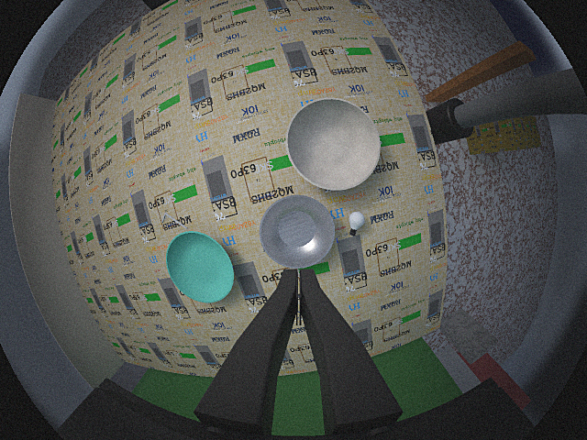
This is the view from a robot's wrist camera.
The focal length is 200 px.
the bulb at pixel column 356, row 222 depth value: 304 millimetres.
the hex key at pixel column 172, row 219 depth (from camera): 329 millimetres.
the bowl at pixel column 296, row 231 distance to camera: 329 millimetres.
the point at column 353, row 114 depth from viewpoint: 273 millimetres.
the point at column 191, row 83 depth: 286 millimetres.
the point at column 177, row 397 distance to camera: 423 millimetres.
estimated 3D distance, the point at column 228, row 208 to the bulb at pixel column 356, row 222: 214 millimetres.
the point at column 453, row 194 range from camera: 1152 millimetres.
